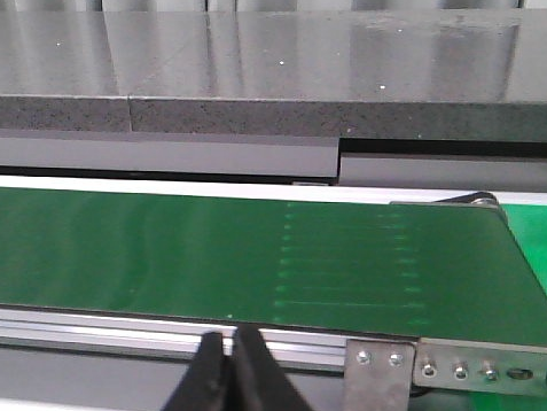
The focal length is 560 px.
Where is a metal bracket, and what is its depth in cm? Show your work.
Pixel: (379, 366)
Endpoints: (344, 388), (408, 393)
Apparent span = sqrt((408 - 344)^2 + (393 - 388)^2) = 64 px
True span ≈ 3.3 cm
Depth = focal length * true span / apparent span = 560 * 3.3 / 64 = 28.9 cm
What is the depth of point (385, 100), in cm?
56.3
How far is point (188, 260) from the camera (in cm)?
35.9
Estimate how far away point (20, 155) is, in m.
0.653
